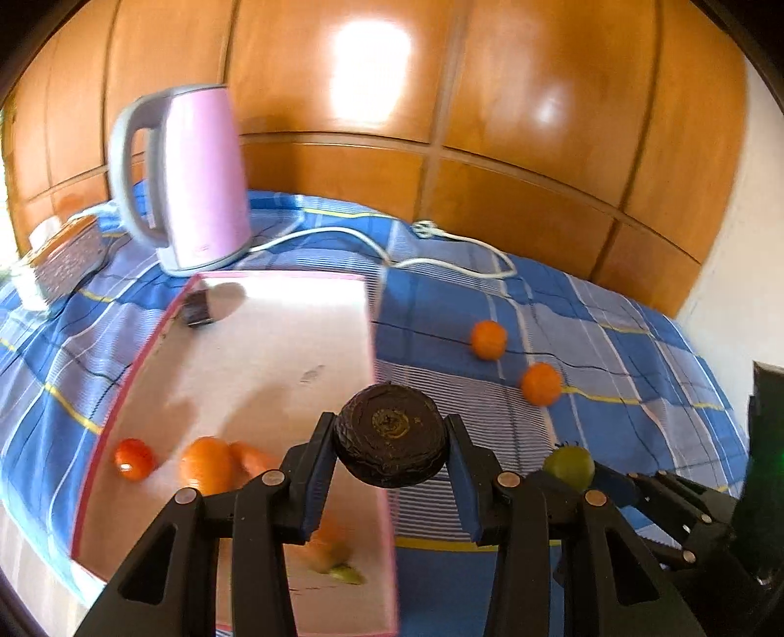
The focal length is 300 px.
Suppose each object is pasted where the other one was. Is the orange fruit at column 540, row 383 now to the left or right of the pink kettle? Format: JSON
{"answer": "left"}
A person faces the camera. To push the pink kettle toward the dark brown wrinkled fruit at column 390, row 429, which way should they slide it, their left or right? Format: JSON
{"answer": "left"}
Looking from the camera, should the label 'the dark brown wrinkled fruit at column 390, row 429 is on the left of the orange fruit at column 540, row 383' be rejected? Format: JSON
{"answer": "no"}
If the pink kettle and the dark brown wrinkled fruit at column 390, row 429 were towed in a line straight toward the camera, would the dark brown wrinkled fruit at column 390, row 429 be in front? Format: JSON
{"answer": "yes"}
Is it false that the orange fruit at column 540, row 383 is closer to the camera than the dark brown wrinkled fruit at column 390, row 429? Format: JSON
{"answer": "yes"}
